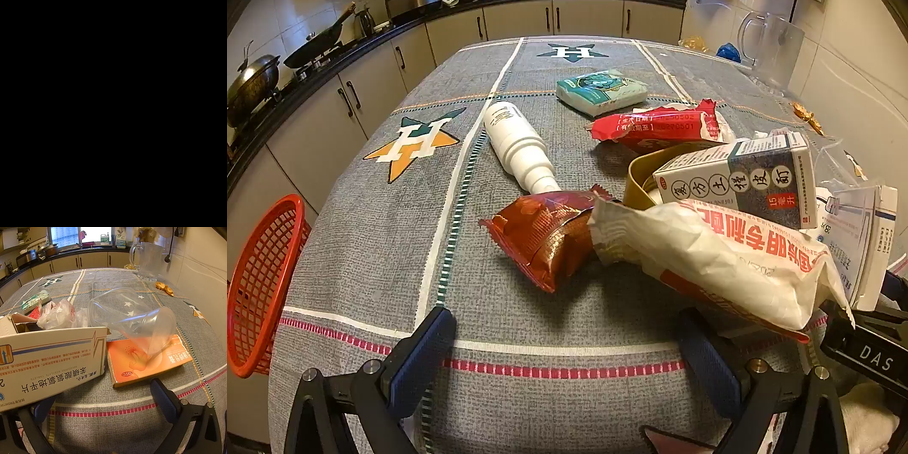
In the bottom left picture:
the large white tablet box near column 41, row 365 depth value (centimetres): 5.8
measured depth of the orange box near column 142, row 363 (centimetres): 10.0
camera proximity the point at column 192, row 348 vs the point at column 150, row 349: point at column 150, row 349
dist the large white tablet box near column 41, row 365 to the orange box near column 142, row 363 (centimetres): 8.8
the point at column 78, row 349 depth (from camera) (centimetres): 8.2
